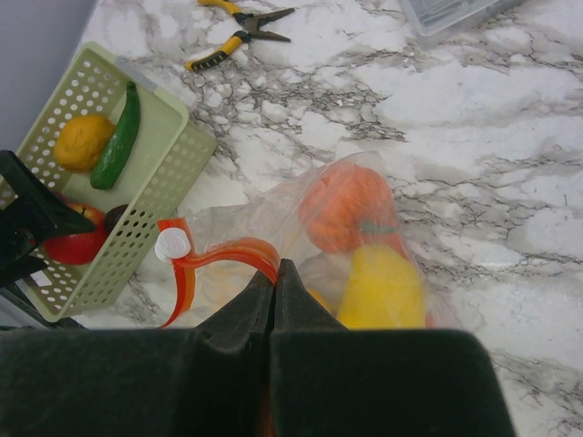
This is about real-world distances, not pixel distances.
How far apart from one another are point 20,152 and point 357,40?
0.456 m

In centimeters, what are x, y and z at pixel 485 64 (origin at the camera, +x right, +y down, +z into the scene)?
(20.2, -16.6, 37.5)

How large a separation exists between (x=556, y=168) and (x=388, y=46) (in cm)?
22.0

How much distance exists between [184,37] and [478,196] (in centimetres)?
44.5

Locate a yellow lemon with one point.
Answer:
(383,287)

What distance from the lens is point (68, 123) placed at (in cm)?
47.3

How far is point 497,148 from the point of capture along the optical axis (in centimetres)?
36.0

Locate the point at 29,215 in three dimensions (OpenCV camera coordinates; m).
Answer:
(-0.270, -0.005, 0.361)

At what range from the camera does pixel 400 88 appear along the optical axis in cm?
40.0

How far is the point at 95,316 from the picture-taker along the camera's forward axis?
491 millimetres

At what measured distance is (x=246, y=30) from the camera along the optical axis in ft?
1.531

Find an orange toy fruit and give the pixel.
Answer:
(351,205)

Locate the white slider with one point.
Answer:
[171,244]

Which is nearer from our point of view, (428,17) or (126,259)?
(428,17)

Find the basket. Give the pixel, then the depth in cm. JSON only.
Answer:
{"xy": [155, 182], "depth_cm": 40.2}

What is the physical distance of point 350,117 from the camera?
1.357ft

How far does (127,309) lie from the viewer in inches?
18.70

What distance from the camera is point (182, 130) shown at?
0.383 metres

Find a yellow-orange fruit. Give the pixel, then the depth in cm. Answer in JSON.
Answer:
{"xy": [82, 141], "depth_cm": 46.7}

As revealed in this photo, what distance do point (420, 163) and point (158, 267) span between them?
348 mm

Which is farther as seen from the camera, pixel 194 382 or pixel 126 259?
pixel 126 259

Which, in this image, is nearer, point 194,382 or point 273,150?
point 194,382
